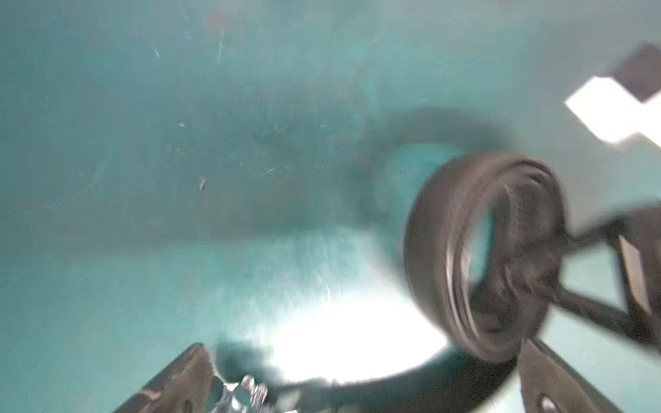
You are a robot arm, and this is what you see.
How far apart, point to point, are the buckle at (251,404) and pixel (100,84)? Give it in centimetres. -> 20.7 centimetres.
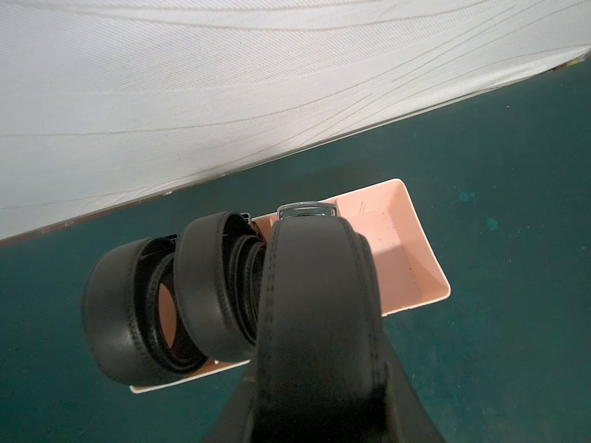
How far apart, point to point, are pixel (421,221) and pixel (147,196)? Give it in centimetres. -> 39.1 centimetres.
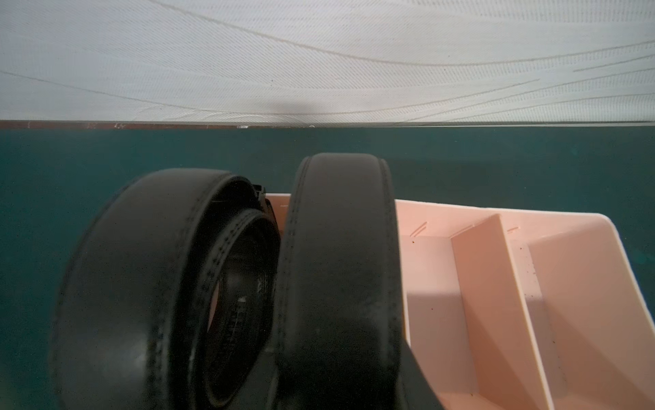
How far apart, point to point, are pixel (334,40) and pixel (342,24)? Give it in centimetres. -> 1.5 centimetres.
